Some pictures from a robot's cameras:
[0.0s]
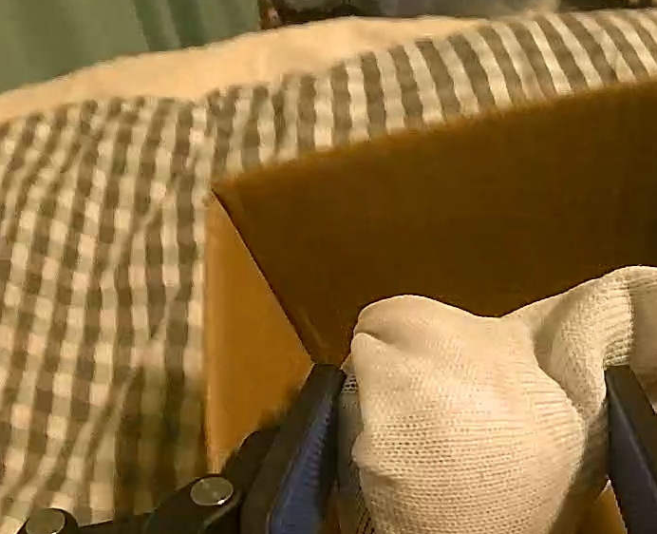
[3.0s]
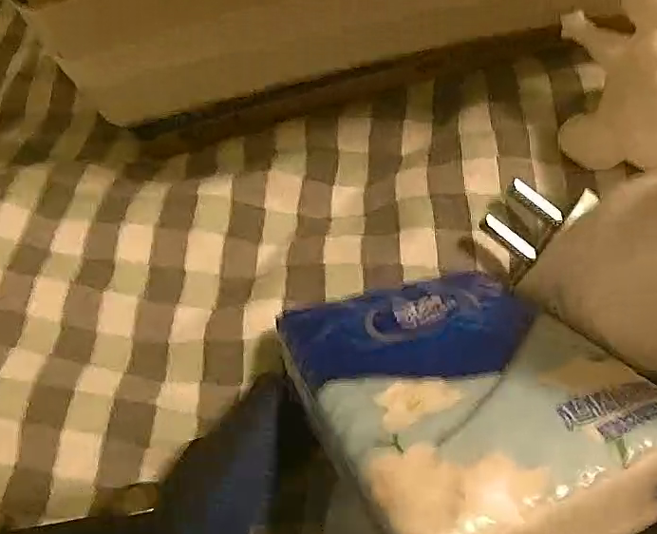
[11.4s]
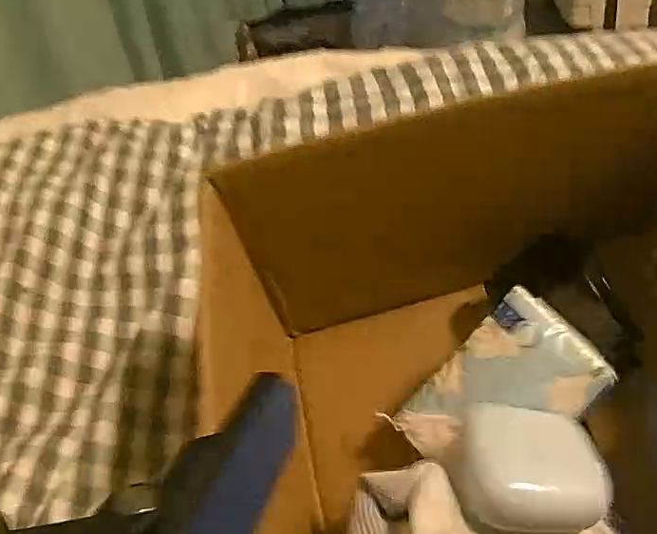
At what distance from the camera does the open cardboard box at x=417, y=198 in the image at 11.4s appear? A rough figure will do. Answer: Roughly 236 mm
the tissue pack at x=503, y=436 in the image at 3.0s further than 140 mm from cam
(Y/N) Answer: N
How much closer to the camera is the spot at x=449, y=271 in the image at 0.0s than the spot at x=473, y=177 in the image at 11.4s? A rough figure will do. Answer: 40 mm
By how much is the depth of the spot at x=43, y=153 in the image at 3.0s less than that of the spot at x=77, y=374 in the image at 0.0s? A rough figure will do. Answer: 97 mm
